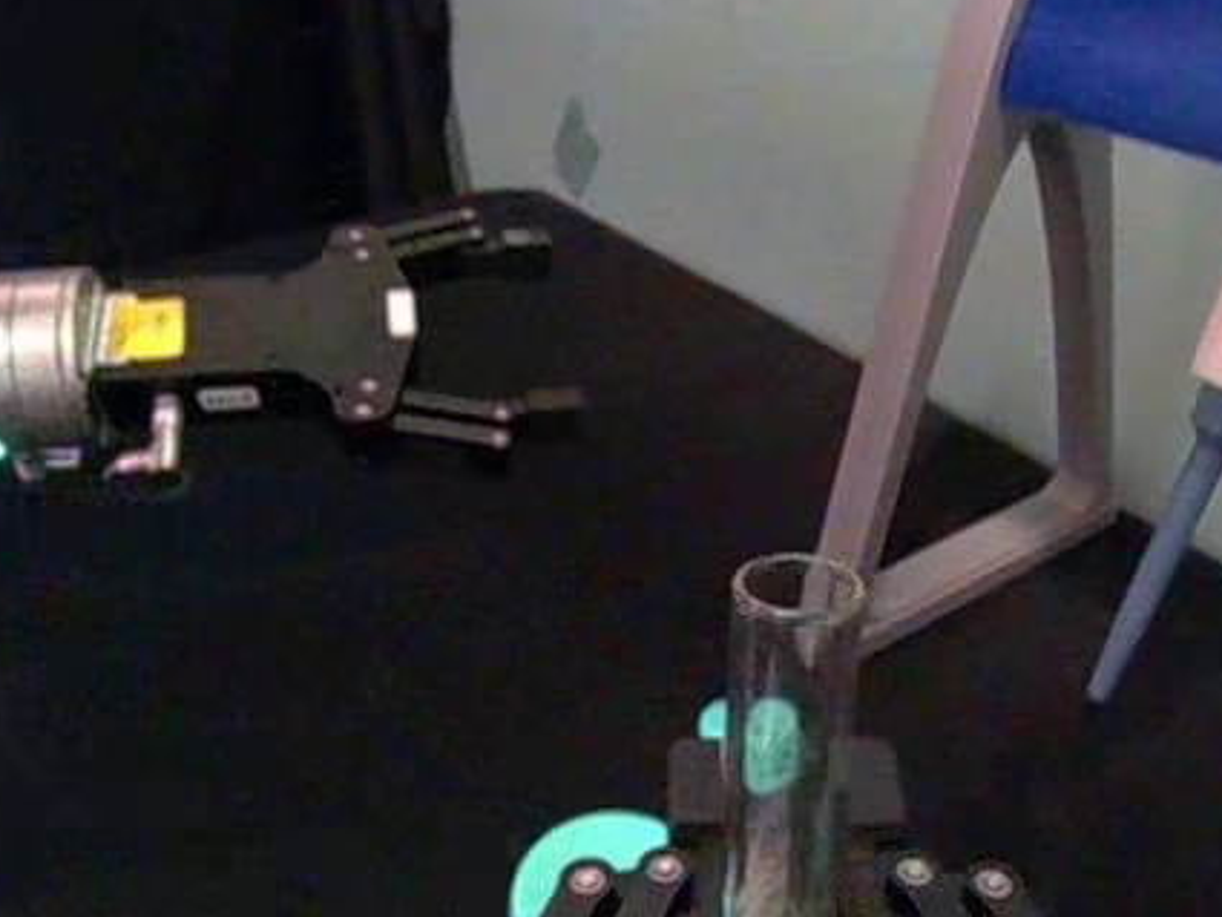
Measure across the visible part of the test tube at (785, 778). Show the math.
Real size ≈ 1.5 cm
Edges: (723, 774), (844, 783)
Apparent size = sqrt((844 - 723)^2 + (783 - 774)^2) = 121 px
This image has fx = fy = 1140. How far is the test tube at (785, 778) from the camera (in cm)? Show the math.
Distance = focal length * real size / apparent size = 1140 * 1.5 / 121 = 14.1 cm
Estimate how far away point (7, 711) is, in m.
0.399
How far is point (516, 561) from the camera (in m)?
0.474
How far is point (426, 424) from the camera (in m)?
0.356
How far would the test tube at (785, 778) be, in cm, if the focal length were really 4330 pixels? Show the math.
Distance = focal length * real size / apparent size = 4330 * 1.5 / 121 = 53.7 cm
